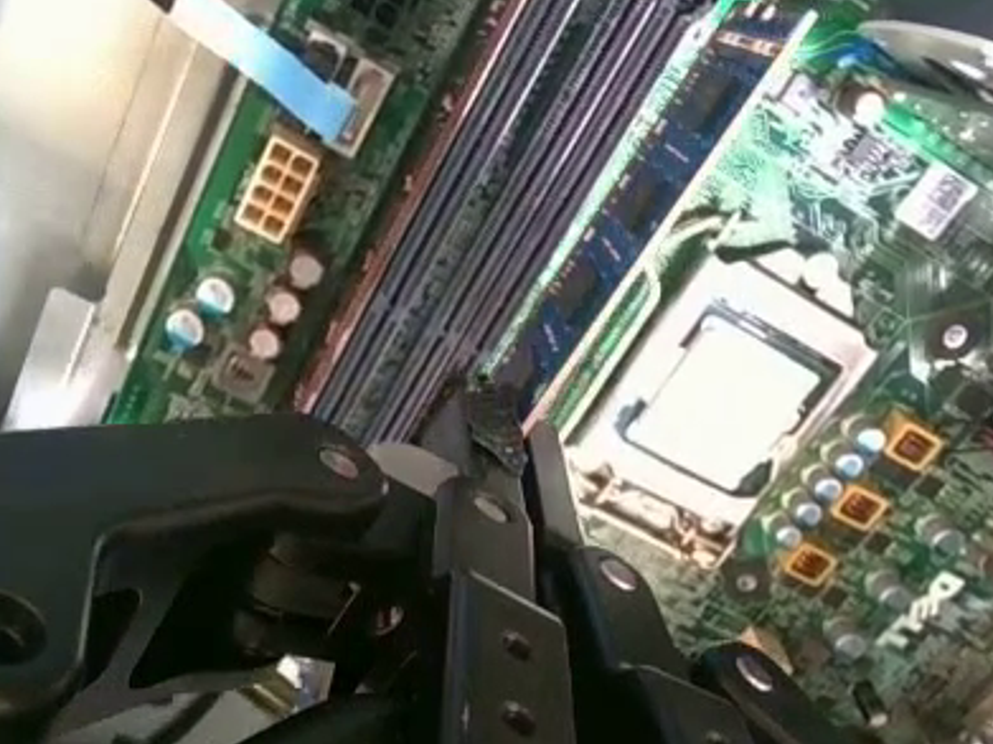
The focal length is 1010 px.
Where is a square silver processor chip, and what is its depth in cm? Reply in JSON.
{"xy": [742, 366], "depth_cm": 21.8}
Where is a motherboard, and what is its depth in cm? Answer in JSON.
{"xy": [877, 308], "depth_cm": 21.6}
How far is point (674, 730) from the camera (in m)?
0.092
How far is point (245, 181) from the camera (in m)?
0.193
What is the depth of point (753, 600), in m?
0.255
